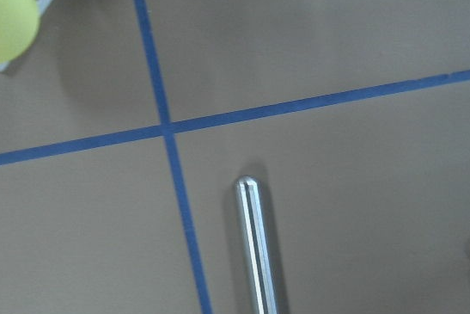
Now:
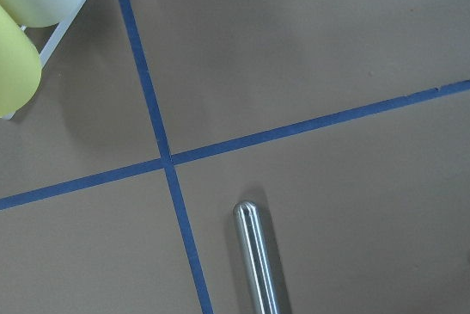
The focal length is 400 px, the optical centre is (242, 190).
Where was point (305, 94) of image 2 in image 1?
[315, 67]
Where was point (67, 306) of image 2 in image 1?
[56, 272]
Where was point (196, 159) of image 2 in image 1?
[197, 128]
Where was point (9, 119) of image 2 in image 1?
[1, 71]
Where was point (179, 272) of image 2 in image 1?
[173, 244]
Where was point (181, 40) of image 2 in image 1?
[189, 0]
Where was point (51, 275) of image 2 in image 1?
[41, 239]
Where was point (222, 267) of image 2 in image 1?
[218, 242]
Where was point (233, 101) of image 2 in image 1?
[240, 70]
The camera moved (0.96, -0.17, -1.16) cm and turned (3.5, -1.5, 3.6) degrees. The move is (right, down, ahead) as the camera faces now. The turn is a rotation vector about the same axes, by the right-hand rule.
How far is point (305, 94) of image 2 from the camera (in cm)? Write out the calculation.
In image 1: (315, 67)
Lens distortion: small
Corrected for the turn = (315, 67) rotated by (-3.5, 1.5, -3.6) degrees = (318, 88)
Parallax in x = 318 − 305 = 13 px
Pixels from centre = 318 − 242 = 76 px
Depth = (focal length × move right − pixels from centre × move ahead) / parallax = (400 × 0.96 − 76 × (-1.16)) / 13 = (384 − (-88.16)) / 13 = 472.16 / 13 = 36.3 cm
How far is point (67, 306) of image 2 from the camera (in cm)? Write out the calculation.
In image 1: (56, 272)
Lens distortion: small
Corrected for the turn = (56, 272) rotated by (-3.5, 1.5, -3.6) degrees = (72, 308)
Parallax in x = 72 − 67 = 5 px, too small to triangulate
Depth ≈ 36.9 cm
